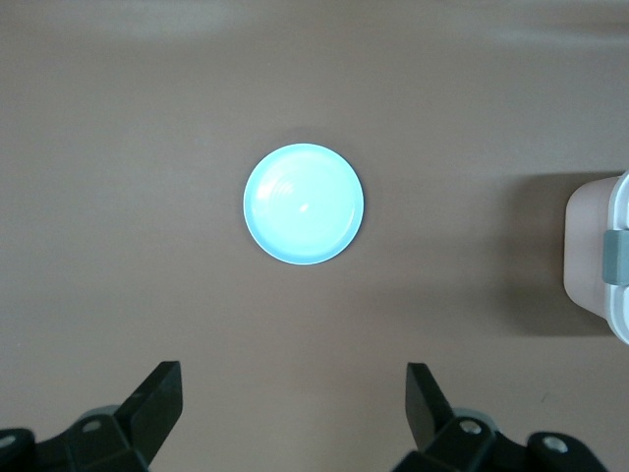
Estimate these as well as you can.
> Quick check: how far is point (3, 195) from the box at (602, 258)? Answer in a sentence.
Measured point to point, point (3, 195) and the box at (602, 258) are 88.2 cm apart.
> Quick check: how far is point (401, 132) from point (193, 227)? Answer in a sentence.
Measured point to point, point (401, 132) and point (193, 227) are 36.3 cm apart.
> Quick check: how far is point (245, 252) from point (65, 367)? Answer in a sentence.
Measured point to point, point (245, 252) and point (65, 367) are 37.0 cm apart.
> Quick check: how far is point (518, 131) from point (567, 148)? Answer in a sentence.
Measured point to point, point (518, 131) and point (567, 148) are 8.1 cm apart.
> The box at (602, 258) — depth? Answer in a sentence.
Measured from the camera, the box at (602, 258) is 45.6 cm away.
